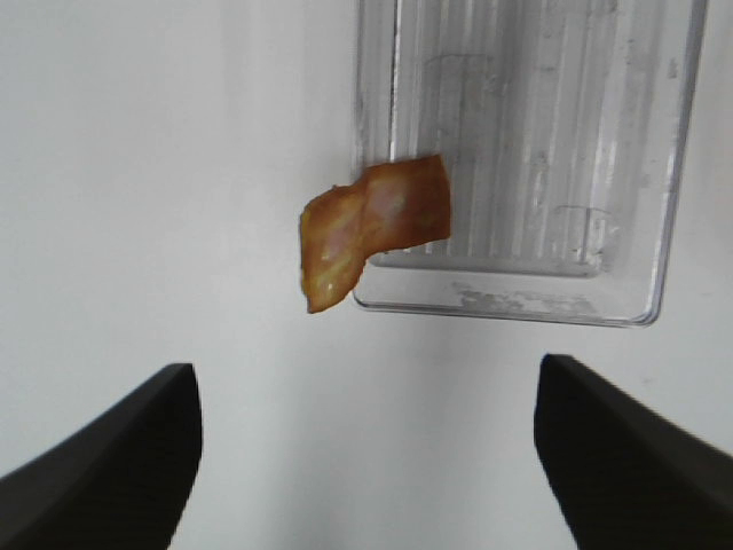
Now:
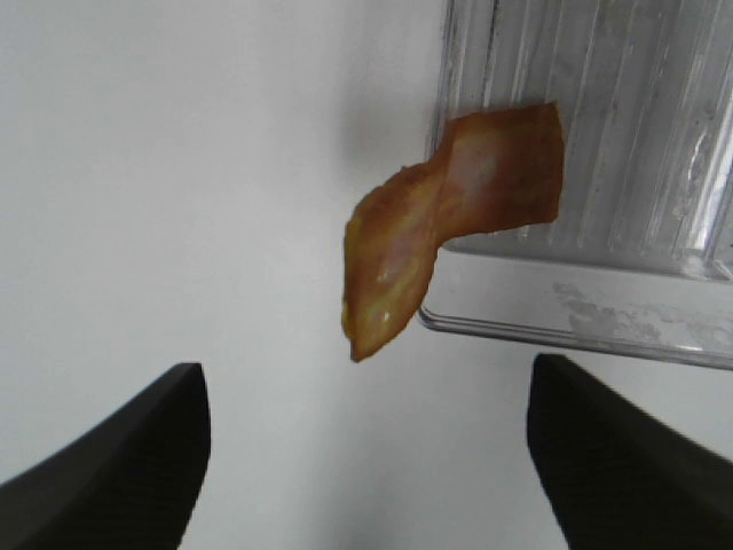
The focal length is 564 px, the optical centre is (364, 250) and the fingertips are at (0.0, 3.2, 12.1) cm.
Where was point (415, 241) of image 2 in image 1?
[346, 237]
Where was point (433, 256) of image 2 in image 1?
[361, 256]
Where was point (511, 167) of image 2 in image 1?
[414, 201]
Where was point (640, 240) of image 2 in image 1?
[510, 249]
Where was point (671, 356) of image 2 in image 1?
[530, 318]
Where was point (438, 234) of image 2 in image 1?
[363, 241]
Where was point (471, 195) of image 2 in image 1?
[388, 222]
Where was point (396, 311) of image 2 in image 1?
[337, 284]
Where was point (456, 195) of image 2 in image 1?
[377, 221]
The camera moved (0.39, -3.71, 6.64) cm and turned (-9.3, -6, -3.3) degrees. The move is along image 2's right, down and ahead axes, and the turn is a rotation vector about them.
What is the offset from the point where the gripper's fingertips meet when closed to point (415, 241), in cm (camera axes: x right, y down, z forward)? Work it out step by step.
Same point in image 1: (346, 237)
Lens distortion: small
Without the rotation = (346, 237) rotated by (9.3, 6, 3.3) degrees = (409, 145)
Shift in y = 145 - 241 = -96 px
Pixels from centre = 145 - 250 = -105 px
Depth = (focal length · move down - pixels from centre · move ahead) / shift = (564 · (-3.71) - (-105) · 6.64) / (-96) = (-2092.44 - (-697.2)) / (-96) = -1395.24 / (-96) = 14.5 cm
Right of the camera = (x - centre x) · depth / focal length = (415 - 364) · 14.5 / 564 = 1.3 cm
Down from the camera = (y - centre y) · depth / focal length = (241 - 250) · 14.5 / 564 = -0.2 cm
From the fingertips = (right, down, depth) - fingertips = (1.3, -0.2, 14.5) - (0.0, 3.2, 12.1) = (1.3, -3.4, 2.4) cm
Between the fingers? no
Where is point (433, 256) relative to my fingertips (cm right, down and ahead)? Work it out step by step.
Same point in image 1: (361, 256)
Lens distortion: small
Without the rotation = (361, 256) rotated by (9.3, 6, 3.3) degrees = (423, 165)
Shift in y = 165 - 256 = -91 px
Pixels from centre = 165 - 250 = -85 px
Depth = (focal length · move down - pixels from centre · move ahead) / shift = (564 · (-3.71) - (-85) · 6.64) / (-91) = (-2092.44 - (-564.4)) / (-91) = -1528.04 / (-91) = 16.8 cm
Right of the camera = (x - centre x) · depth / focal length = (433 - 364) · 16.8 / 564 = 2.1 cm
Down from the camera = (y - centre y) · depth / focal length = (256 - 250) · 16.8 / 564 = 0.2 cm
From the fingertips = (right, down, depth) - fingertips = (2.1, 0.2, 16.8) - (0.0, 3.2, 12.1) = (2.1, -3.0, 4.7) cm
Between the fingers? no
